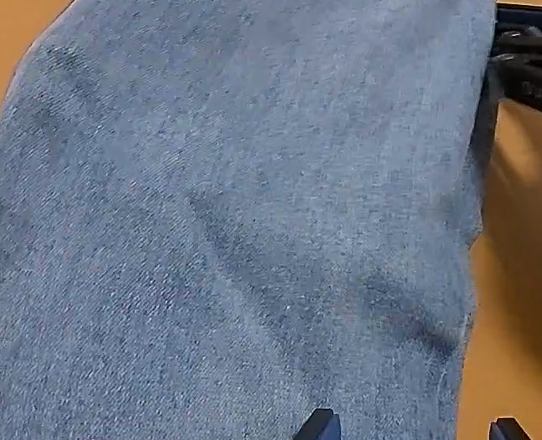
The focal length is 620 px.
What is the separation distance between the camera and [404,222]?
22.9 centimetres

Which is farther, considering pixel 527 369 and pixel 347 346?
pixel 527 369

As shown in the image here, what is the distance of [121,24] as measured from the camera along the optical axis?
0.217 metres

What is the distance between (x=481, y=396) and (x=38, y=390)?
6.41 inches

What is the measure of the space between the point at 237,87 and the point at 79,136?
0.216 ft

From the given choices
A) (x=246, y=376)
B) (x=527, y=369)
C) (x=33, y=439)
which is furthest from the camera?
(x=527, y=369)

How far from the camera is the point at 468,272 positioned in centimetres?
24.5

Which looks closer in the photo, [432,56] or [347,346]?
[347,346]

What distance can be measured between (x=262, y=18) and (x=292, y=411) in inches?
6.28

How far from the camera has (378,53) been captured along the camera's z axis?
27.5 cm

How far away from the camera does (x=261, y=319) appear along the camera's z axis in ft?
0.619

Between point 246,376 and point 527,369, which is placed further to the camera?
point 527,369

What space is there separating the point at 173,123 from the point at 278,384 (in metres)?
0.092

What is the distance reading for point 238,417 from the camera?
0.169 m

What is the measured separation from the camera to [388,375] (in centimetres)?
19.9

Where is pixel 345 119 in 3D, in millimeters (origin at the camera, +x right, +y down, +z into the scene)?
(29, -40, 245)

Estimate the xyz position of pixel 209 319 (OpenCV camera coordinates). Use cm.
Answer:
(-1.8, 2.8, 18.0)

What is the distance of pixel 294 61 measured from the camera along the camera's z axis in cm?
25.1

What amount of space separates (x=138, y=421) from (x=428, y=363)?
4.14 inches

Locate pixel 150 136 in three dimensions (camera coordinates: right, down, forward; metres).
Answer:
(-0.040, -0.027, 0.203)

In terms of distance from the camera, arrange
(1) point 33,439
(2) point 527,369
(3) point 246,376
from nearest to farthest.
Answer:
1. (1) point 33,439
2. (3) point 246,376
3. (2) point 527,369

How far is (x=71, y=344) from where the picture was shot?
157mm

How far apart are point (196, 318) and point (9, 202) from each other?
2.51 inches
